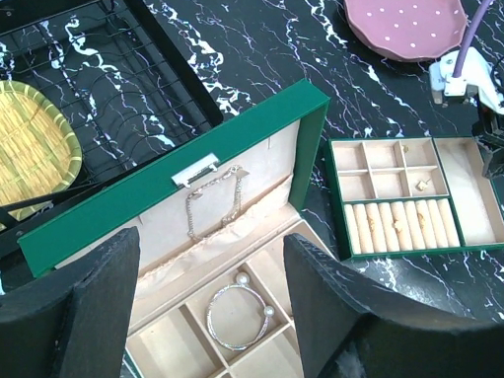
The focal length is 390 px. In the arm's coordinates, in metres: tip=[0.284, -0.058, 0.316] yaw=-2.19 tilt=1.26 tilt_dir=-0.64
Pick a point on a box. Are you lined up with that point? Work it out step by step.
Box: at (415, 195)
Spot straight below the gripper: (194, 309)
Error right in the image ≈ 0.284 m
Error up in the image ≈ 0.150 m
Image right, in the arm's axes = (cos(yaw), sin(yaw)) = (cos(-2.19), sin(-2.19)) = (-0.580, -0.814)
Image up, in the arm's axes = (-sin(yaw), cos(yaw)) = (0.814, -0.580)
Move = error right × image right + error up × image up = 0.284 × (-0.580, -0.814) + 0.150 × (0.814, -0.580) = (-0.043, -0.318) m
Target = tip + move = (0.284, -0.058) + (-0.043, -0.318) = (0.241, -0.376) m
Distance to move = √((-0.043)² + (-0.318)²) = 0.321 m
Lined up (within 0.02 m)? 0.321 ≥ 0.02, so no
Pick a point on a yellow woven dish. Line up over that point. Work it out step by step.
Yellow woven dish: at (16, 148)
Spot straight below the gripper: (194, 309)
Error right in the image ≈ -0.214 m
Error up in the image ≈ 0.176 m
Image right, in the arm's axes = (cos(yaw), sin(yaw)) = (cos(-2.19), sin(-2.19)) = (-0.580, -0.814)
Image up, in the arm's axes = (-sin(yaw), cos(yaw)) = (0.814, -0.580)
Move = error right × image right + error up × image up = -0.214 × (-0.580, -0.814) + 0.176 × (0.814, -0.580) = (0.267, 0.072) m
Target = tip + move = (0.284, -0.058) + (0.267, 0.072) = (0.551, 0.014) m
Distance to move = √(0.267² + 0.072²) = 0.277 m
Already lined up (within 0.02 m)? 0.277 ≥ 0.02, so no
